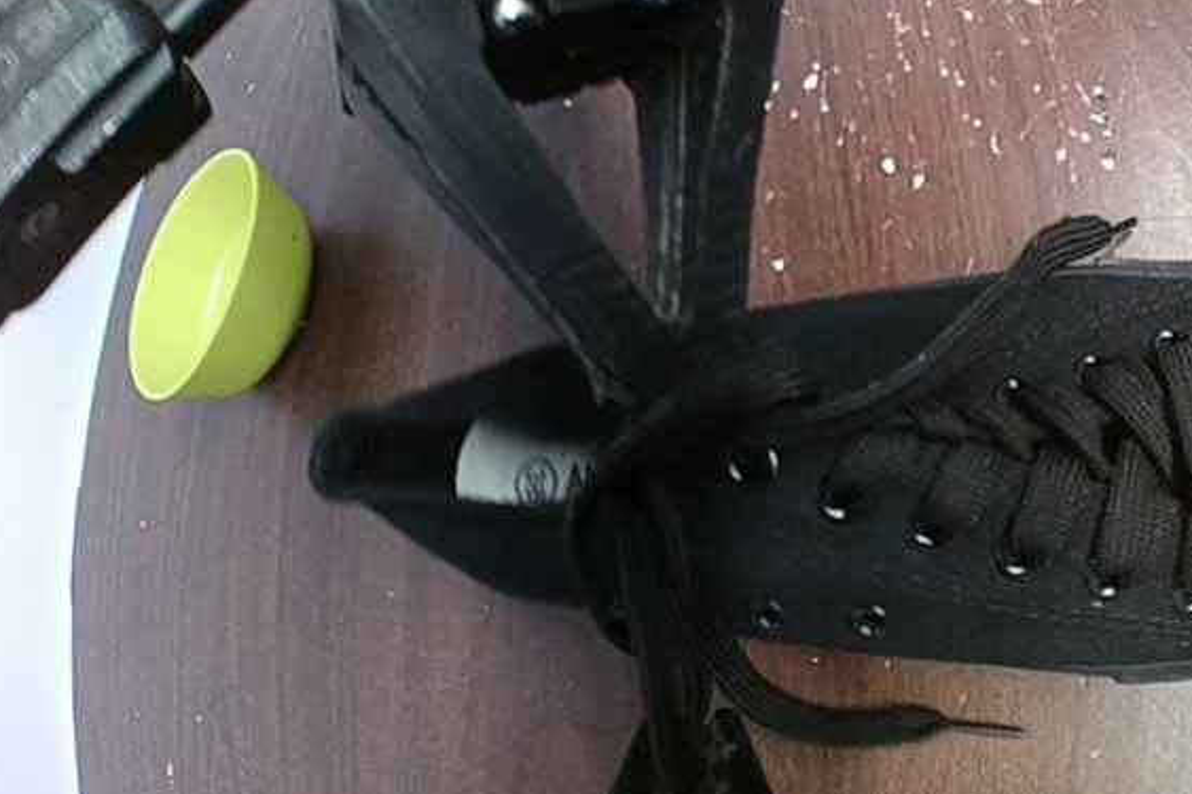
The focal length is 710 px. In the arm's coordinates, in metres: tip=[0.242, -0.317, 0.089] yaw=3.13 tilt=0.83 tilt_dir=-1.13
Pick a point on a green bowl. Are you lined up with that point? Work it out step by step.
Green bowl: pixel (183, 320)
Where the gripper would land if it went straight down: (828, 679)
Error right in the picture ≈ -0.288 m
Error up in the picture ≈ 0.130 m
Picture right, in the arm's axes = (cos(yaw), sin(yaw)) = (cos(3.13), sin(3.13)) = (-1.000, 0.012)
Picture up, in the arm's axes = (-sin(yaw), cos(yaw)) = (-0.012, -1.000)
Move = error right * picture right + error up * picture up = -0.288 * (-1.000, 0.012) + 0.130 * (-0.012, -1.000) = (0.286, -0.133) m
Goal = tip + move = (0.242, -0.317) + (0.286, -0.133) = (0.528, -0.450) m
Distance to move = sqrt(0.286^2 + (-0.133)^2) = 0.315 m
Lined up (within 0.02 m)? 0.315 >= 0.02, so no
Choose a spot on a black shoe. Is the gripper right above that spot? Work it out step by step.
Black shoe: pixel (1034, 468)
Where the gripper would land if it went straight down: (828, 679)
Error right in the picture ≈ 0.050 m
Error up in the picture ≈ 0.041 m
Picture right, in the arm's axes = (cos(yaw), sin(yaw)) = (cos(3.13), sin(3.13)) = (-1.000, 0.012)
Picture up, in the arm's axes = (-sin(yaw), cos(yaw)) = (-0.012, -1.000)
Move = error right * picture right + error up * picture up = 0.050 * (-1.000, 0.012) + 0.041 * (-0.012, -1.000) = (-0.050, -0.040) m
Goal = tip + move = (0.242, -0.317) + (-0.050, -0.040) = (0.192, -0.357) m
Distance to move = sqrt((-0.050)^2 + (-0.040)^2) = 0.064 m
Lined up (within 0.02 m)? 0.064 >= 0.02, so no
